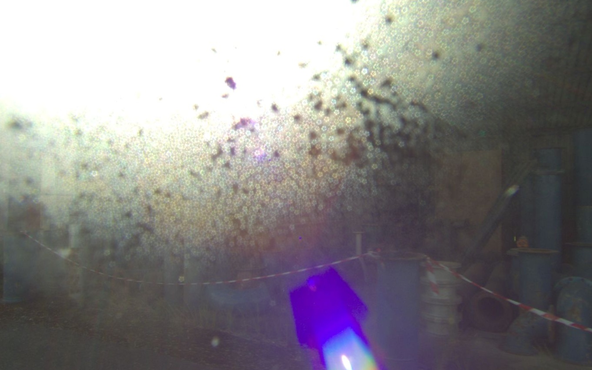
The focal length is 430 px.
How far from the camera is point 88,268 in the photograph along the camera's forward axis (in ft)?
23.7

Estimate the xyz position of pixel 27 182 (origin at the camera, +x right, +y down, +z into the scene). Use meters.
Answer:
(-4.98, -0.04, 7.73)

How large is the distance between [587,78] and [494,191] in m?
3.95

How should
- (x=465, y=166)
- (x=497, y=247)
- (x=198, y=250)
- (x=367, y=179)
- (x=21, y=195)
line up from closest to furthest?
(x=198, y=250) → (x=21, y=195) → (x=497, y=247) → (x=465, y=166) → (x=367, y=179)

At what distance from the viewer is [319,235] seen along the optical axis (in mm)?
8435

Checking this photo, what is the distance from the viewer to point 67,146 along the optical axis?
32.9 ft

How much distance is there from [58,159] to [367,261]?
763 cm

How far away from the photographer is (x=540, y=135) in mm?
16115

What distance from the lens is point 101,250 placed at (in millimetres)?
7564

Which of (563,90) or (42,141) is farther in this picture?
(563,90)

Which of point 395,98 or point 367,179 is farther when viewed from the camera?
point 367,179

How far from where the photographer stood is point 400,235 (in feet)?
42.0

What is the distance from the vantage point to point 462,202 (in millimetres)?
11183

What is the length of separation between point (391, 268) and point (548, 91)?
7.70 meters

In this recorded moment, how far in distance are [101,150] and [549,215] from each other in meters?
9.34

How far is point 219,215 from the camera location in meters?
6.08

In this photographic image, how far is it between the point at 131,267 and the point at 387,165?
43.0 feet

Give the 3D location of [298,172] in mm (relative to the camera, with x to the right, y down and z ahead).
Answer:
(121, -595, 20936)

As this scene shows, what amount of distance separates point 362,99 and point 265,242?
8579mm

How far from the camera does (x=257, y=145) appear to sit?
2147cm

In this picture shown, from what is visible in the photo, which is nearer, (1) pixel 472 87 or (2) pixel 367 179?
(1) pixel 472 87

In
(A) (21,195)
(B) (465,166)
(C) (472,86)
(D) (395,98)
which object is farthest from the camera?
(D) (395,98)

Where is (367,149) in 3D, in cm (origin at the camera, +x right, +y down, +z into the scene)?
(321, -153, 1933)
